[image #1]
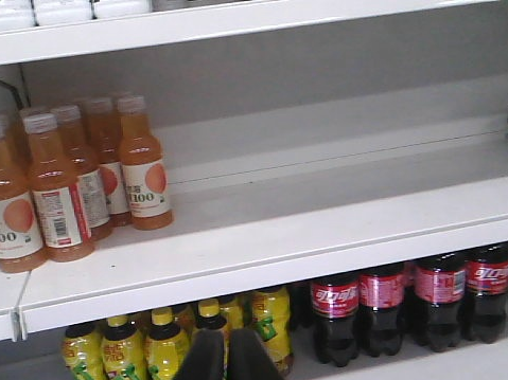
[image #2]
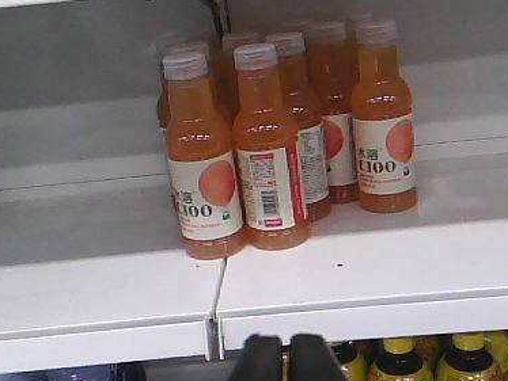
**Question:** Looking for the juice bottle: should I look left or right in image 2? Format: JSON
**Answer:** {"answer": "right"}

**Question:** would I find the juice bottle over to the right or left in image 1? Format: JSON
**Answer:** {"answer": "left"}

